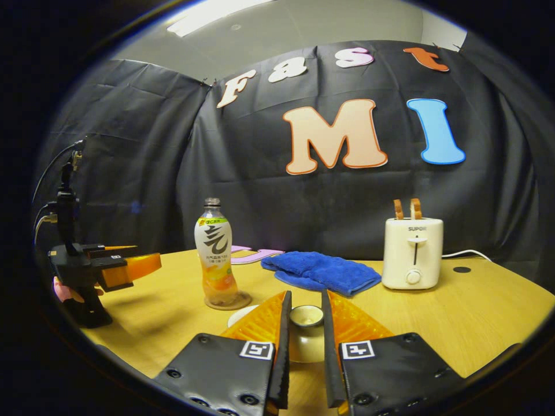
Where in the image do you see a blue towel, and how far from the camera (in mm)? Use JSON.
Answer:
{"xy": [320, 271], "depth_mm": 444}

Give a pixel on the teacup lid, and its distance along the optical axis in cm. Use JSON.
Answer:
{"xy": [307, 319], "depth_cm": 10.6}

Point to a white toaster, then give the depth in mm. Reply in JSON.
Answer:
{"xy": [413, 252], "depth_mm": 295}

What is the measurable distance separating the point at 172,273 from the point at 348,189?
71.2cm

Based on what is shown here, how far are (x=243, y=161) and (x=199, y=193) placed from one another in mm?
377

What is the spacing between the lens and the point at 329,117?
2.193 feet

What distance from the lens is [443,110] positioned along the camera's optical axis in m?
0.408

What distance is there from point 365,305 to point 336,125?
714 millimetres

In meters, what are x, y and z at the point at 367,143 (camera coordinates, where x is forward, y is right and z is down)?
(0.597, 0.332, -0.284)

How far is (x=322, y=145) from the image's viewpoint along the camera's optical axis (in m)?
0.688

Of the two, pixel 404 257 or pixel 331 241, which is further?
pixel 331 241

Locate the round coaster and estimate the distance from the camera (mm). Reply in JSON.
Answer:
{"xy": [228, 301], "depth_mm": 305}

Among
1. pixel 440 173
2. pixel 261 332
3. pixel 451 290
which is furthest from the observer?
pixel 440 173

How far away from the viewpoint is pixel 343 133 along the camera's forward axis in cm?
64.2

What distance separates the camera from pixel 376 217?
23.69 inches

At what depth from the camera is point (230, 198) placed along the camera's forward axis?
935 mm

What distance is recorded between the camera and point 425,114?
0.458 metres

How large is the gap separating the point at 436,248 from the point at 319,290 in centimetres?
28.9

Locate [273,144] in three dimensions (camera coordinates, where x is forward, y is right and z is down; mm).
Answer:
(801, -26, -332)

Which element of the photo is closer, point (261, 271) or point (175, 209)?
point (261, 271)

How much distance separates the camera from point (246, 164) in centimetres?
88.2
